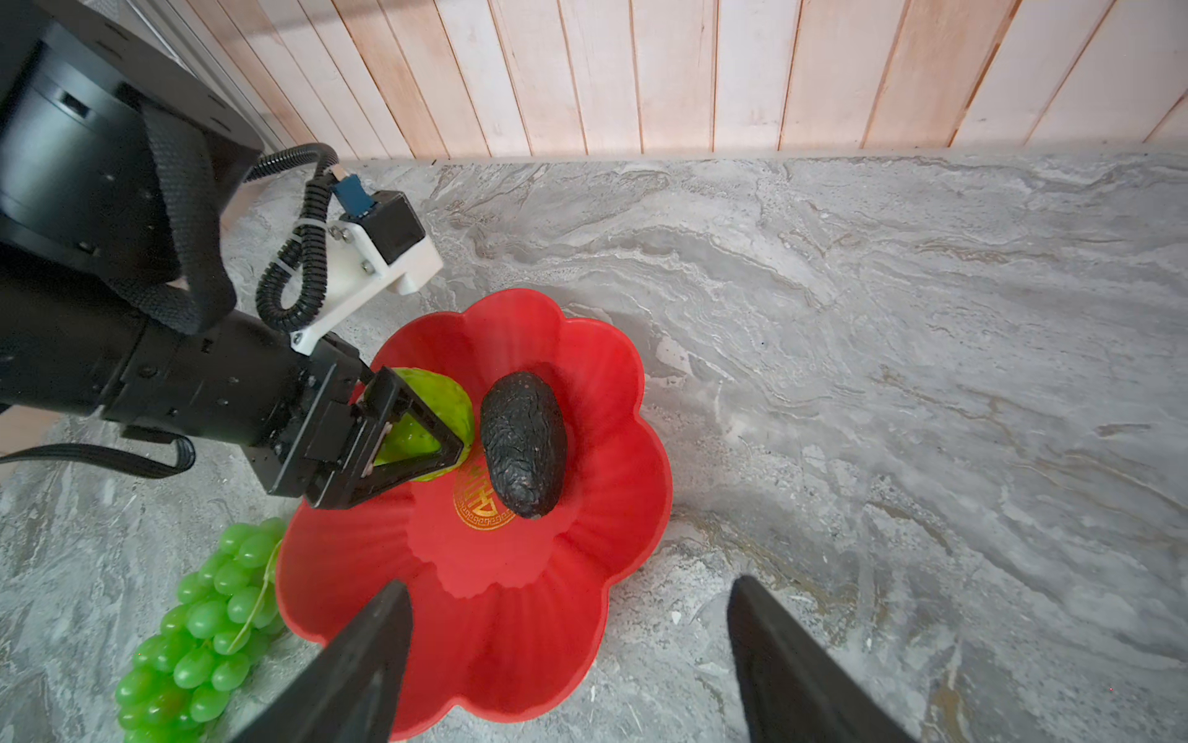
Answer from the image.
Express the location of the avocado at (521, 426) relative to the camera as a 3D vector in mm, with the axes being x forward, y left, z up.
254, 26, -36

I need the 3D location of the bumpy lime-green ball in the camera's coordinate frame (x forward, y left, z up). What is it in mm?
247, 92, -43

